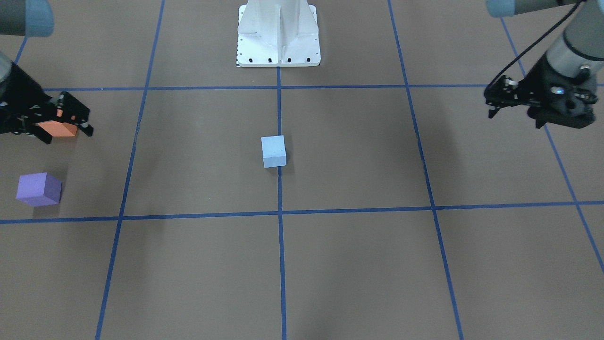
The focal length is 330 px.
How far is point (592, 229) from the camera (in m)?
0.853
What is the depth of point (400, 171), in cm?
89.6
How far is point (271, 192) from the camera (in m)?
0.853
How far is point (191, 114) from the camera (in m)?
0.940
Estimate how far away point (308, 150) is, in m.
0.910
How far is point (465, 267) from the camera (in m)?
0.798
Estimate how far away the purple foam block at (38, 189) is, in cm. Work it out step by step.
Real size ≈ 8.6 cm
Opposite edges: (38, 172), (38, 206)
Apparent size = 206 - 172 = 34 px
Depth = focal length · real size / apparent size = 330 · 8.6 / 34 = 83.5 cm
